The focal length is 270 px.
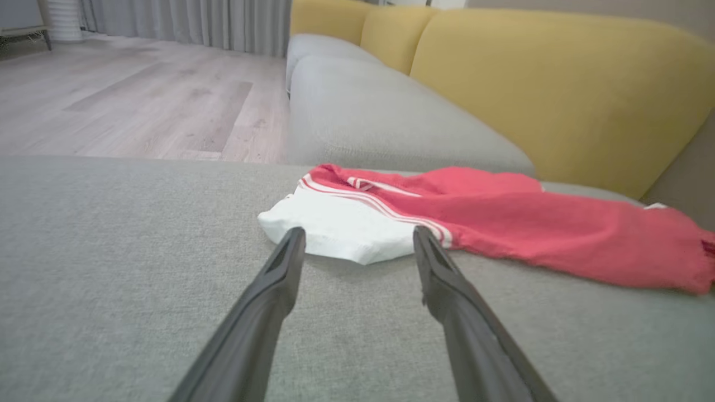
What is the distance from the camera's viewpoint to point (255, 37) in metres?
2.91

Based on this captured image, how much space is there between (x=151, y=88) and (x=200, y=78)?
15.98 inches

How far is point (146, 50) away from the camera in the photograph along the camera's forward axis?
7.336ft

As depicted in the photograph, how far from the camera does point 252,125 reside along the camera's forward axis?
134.4 cm

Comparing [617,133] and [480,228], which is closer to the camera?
[480,228]

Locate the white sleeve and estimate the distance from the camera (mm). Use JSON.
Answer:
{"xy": [341, 223], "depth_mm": 208}

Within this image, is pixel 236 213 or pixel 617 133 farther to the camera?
pixel 617 133

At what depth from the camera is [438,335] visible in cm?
16.6

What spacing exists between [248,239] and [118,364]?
10.1 cm

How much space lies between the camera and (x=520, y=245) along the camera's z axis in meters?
0.23

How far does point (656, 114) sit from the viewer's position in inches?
21.11

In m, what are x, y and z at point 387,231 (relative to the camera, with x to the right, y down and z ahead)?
(0.023, 0.013, 0.212)

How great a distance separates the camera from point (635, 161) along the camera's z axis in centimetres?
60.7

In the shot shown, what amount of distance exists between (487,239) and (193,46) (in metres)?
3.48

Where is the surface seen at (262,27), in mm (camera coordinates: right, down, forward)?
(-1021, -2005, 2870)

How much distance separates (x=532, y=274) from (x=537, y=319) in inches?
1.87

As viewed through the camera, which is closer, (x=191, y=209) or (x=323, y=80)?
(x=191, y=209)

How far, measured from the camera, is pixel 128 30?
8.516ft
